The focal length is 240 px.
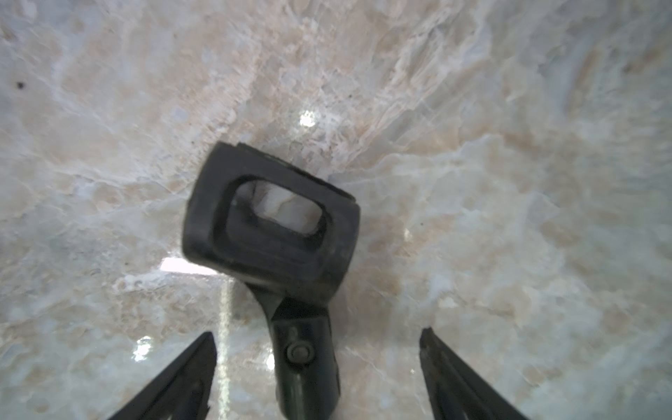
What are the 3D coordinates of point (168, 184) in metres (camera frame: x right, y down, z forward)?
(-0.062, -0.010, 0.096)

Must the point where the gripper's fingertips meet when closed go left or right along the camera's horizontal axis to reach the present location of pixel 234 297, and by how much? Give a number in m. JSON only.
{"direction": "left", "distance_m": 0.040}

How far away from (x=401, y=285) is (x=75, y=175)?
143mm

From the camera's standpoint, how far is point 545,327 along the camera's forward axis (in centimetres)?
10.8

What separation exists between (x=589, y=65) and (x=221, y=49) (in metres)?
0.135

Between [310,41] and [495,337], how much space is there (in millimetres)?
143

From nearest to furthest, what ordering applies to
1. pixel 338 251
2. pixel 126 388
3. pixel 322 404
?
pixel 338 251 < pixel 322 404 < pixel 126 388

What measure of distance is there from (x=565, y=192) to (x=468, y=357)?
0.261 ft

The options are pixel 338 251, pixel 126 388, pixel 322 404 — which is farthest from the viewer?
pixel 126 388

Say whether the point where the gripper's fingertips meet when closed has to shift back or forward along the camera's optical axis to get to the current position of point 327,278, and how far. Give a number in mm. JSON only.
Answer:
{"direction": "back", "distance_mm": 25}

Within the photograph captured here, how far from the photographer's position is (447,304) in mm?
106

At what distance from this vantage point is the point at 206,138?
0.092m

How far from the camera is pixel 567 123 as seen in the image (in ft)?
0.295

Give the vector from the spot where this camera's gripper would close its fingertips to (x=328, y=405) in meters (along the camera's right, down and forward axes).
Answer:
(0.002, 0.019, -0.006)

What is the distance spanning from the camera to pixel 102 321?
11.0 cm

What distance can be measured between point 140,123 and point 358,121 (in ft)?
0.277

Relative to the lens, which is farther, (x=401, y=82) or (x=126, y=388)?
(x=126, y=388)

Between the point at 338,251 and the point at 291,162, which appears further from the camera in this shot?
the point at 291,162

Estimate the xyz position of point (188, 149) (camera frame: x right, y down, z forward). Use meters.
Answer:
(-0.052, -0.022, 0.093)

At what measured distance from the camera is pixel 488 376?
114mm

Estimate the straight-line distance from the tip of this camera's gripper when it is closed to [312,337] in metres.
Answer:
0.016

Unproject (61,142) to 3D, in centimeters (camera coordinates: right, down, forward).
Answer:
(-10.3, -2.5, 9.3)

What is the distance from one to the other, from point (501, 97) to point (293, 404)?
0.132m

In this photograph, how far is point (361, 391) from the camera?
117mm

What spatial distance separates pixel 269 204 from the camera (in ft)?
0.320

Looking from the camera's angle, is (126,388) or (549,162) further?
(126,388)

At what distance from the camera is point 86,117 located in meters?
0.091
